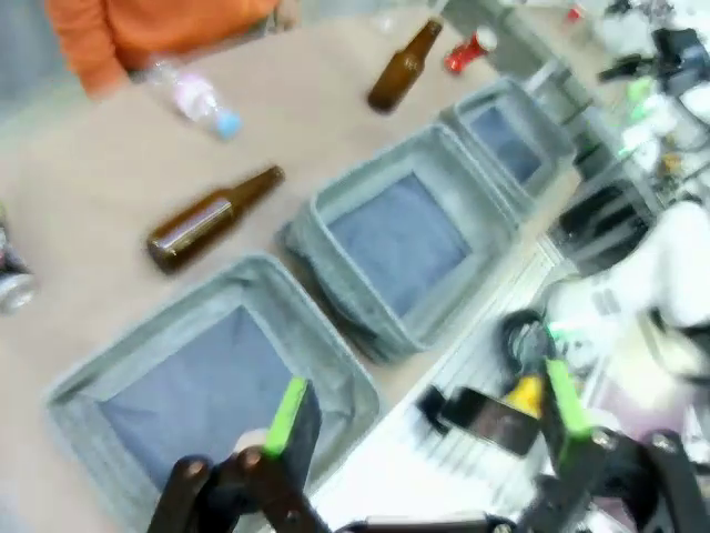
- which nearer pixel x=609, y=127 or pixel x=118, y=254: pixel x=118, y=254
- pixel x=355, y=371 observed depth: 41.5 centimeters
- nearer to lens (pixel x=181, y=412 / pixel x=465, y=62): pixel x=181, y=412
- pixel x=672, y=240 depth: 56.9 centimeters
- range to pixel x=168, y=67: 48.1 centimeters
